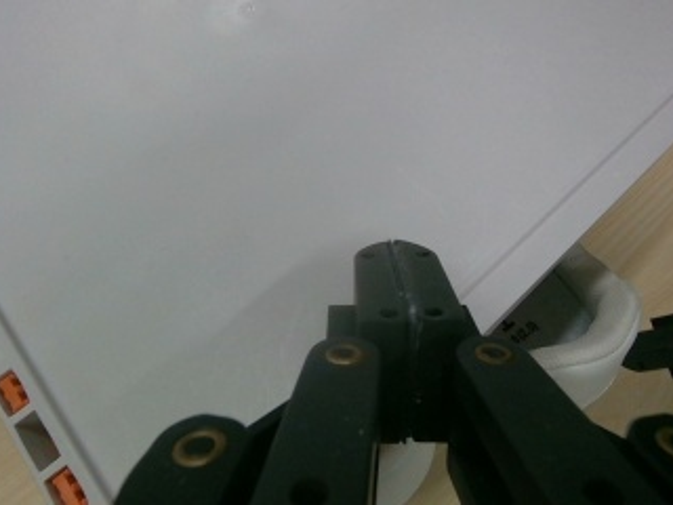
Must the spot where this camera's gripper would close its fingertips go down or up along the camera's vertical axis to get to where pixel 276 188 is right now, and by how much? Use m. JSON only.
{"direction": "up", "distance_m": 0.026}

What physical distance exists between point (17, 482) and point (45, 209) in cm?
21.2

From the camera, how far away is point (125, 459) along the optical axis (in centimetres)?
10.0

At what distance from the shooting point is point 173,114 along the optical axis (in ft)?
0.464

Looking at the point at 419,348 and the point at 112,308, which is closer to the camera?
the point at 419,348

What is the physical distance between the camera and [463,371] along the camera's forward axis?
0.065 metres

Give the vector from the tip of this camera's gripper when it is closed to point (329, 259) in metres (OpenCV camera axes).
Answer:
(-0.015, -0.006, 0.007)

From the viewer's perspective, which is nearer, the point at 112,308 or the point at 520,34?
the point at 112,308

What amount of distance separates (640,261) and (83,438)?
324mm

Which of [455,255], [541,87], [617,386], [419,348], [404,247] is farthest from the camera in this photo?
[617,386]

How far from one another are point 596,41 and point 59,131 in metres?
0.173

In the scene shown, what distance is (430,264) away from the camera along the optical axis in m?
0.090

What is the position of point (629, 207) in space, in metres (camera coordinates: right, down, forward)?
(0.206, -0.032, 0.312)

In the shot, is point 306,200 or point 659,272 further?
point 659,272

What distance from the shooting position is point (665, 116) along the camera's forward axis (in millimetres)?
132

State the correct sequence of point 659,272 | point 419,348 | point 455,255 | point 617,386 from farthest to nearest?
point 659,272 > point 617,386 > point 455,255 > point 419,348

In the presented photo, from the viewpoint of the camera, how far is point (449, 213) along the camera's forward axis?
12.4 cm

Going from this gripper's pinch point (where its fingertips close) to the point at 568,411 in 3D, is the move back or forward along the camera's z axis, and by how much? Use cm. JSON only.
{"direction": "back", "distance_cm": 5.7}

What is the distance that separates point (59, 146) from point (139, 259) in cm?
4.8

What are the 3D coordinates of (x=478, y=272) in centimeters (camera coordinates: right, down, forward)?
(3.7, 0.5, 11.7)

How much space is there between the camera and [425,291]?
0.081 meters

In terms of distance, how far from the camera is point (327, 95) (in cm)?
14.3

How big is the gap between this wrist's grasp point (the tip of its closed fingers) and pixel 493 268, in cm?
2.8

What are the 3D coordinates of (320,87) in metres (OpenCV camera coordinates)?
(-0.005, -0.052, 0.144)

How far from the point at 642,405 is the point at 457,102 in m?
0.228

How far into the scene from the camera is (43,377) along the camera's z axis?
0.354 ft

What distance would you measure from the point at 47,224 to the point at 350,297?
85mm
